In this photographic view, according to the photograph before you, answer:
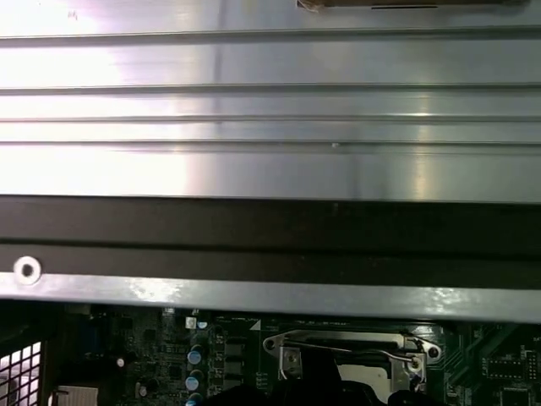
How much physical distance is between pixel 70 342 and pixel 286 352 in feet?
0.411

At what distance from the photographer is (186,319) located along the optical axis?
199 millimetres

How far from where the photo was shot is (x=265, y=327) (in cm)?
19.7

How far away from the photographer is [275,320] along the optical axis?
0.647ft

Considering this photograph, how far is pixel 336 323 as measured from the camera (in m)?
0.196

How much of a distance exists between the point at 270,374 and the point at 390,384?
0.231 feet

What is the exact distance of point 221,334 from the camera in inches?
7.80

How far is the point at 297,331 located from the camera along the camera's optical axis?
0.644ft

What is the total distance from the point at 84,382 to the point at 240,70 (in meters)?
0.206

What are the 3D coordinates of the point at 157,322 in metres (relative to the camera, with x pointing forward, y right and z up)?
(0.200, -0.068, -0.069)

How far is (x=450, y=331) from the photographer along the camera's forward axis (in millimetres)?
197

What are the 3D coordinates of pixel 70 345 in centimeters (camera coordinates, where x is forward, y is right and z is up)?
(19.2, -11.6, -8.0)

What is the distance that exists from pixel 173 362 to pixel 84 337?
0.055m

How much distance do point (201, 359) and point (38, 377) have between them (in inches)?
3.28

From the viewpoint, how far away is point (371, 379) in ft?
0.635

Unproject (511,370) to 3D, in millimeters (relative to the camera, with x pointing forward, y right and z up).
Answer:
(195, 142, -96)

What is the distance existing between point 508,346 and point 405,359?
0.062 meters

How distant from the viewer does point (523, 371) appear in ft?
0.639
